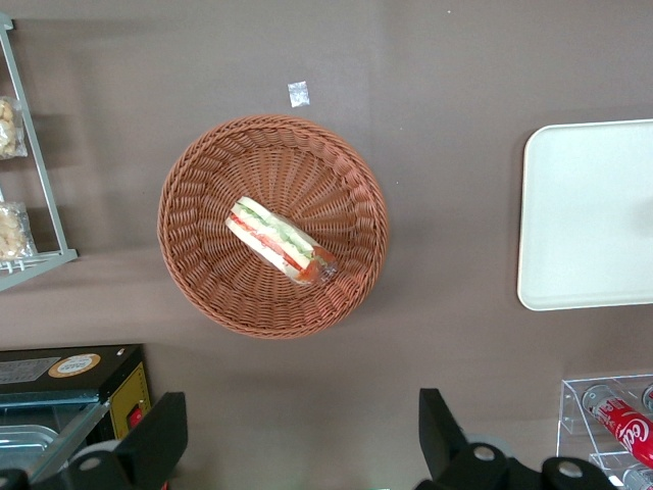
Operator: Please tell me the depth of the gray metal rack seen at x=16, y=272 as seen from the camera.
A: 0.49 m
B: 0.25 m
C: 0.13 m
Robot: A
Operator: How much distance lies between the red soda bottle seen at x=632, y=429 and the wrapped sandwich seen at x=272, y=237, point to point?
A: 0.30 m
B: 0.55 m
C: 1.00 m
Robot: B
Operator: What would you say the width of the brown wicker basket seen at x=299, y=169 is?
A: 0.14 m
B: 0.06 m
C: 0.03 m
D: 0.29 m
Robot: D
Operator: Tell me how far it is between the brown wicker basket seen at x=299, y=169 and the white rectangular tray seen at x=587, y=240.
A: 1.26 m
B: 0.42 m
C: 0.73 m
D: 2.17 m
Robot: B
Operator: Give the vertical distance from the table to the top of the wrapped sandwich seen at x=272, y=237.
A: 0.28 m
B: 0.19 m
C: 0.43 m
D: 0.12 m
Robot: D
